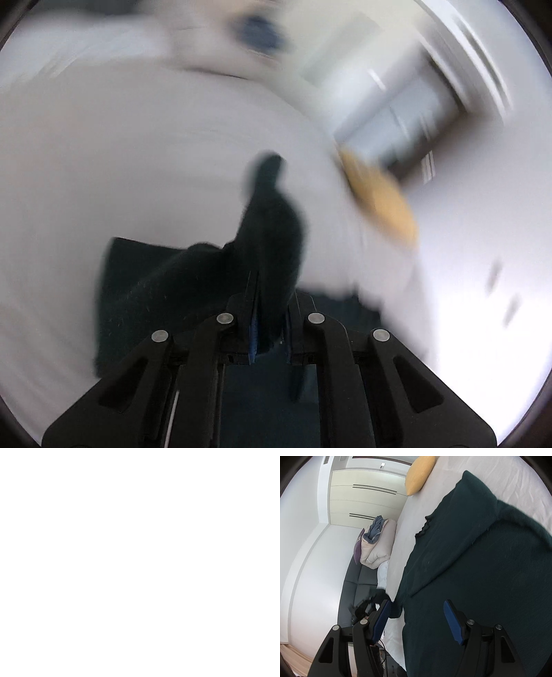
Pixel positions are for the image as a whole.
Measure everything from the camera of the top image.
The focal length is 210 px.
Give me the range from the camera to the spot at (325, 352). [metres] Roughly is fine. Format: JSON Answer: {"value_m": 0.06}
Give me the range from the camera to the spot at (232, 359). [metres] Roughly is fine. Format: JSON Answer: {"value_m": 0.06}
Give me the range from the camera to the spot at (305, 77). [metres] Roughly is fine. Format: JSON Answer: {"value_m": 1.75}
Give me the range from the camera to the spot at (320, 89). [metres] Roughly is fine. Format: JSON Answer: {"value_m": 1.81}
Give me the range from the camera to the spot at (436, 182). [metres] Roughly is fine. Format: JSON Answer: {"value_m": 1.84}
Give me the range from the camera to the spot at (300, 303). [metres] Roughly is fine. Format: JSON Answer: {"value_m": 0.09}
